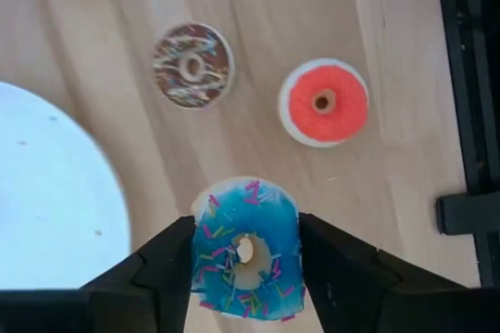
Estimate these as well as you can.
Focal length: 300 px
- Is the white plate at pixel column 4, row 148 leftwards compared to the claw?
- Yes.
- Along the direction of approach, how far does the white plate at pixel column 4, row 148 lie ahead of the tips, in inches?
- It's 4.2 in.
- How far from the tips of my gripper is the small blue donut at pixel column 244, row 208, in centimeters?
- The small blue donut at pixel column 244, row 208 is 1.8 cm away.
